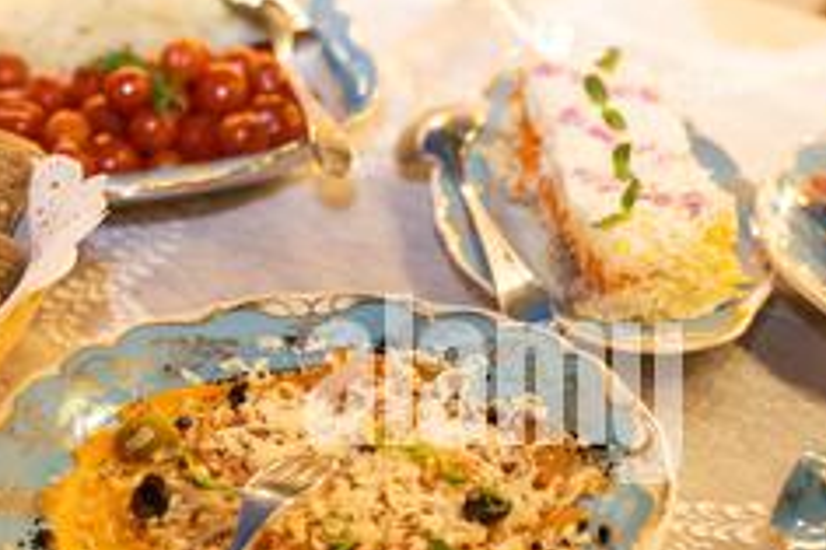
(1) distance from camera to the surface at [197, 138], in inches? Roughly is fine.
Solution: Depth: 54 inches.
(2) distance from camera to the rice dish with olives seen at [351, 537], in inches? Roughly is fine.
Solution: Depth: 42 inches.
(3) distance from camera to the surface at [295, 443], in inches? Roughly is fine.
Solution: Depth: 44 inches.
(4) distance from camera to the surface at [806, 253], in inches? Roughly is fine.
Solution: Depth: 49 inches.
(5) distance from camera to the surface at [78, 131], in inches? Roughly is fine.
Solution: Depth: 53 inches.
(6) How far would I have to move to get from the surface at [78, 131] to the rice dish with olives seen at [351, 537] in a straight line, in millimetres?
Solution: Just about 364 millimetres.
